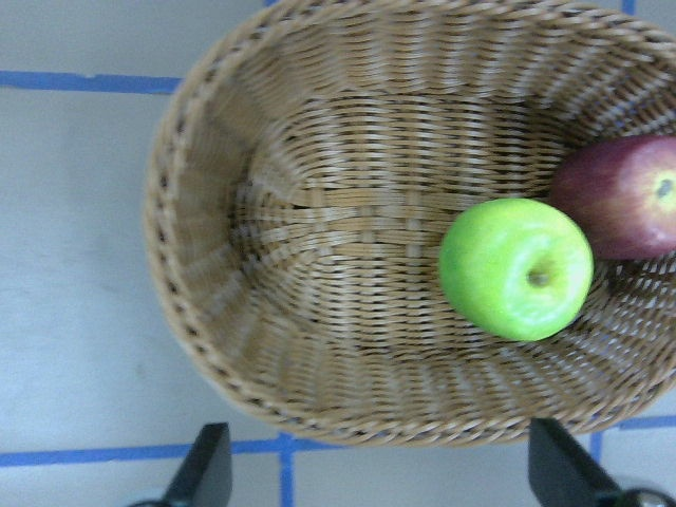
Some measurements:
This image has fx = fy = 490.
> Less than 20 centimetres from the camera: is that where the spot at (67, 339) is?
No.
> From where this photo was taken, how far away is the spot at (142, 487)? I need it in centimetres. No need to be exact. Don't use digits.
Thirty-four centimetres.
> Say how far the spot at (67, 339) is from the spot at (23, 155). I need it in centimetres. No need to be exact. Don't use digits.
Twelve centimetres.
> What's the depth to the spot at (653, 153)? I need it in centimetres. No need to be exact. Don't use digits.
Twenty-six centimetres.
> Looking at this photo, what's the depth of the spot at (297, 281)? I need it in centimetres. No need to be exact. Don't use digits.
Thirty-one centimetres.
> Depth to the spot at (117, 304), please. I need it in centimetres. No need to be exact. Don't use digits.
Thirty-two centimetres.
